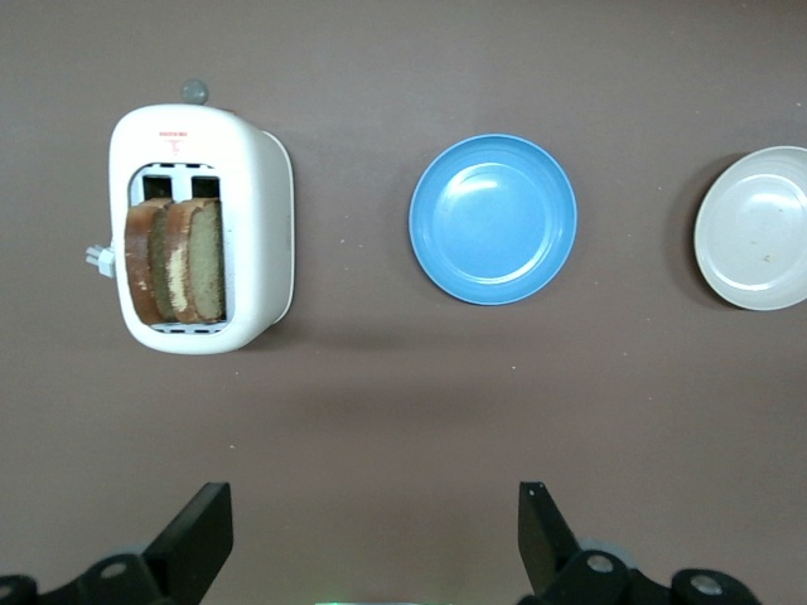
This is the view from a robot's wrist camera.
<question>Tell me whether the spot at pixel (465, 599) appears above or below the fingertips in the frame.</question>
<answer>below</answer>
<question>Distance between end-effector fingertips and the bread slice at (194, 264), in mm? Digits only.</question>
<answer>295</answer>
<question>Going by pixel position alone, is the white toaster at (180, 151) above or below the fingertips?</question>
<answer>above</answer>
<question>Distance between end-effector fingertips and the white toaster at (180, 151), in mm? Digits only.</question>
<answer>366</answer>
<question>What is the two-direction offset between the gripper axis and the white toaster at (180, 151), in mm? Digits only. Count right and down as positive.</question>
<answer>[-184, -173]</answer>
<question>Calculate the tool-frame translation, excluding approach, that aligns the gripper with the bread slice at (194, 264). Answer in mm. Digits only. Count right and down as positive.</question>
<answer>[-161, -77]</answer>
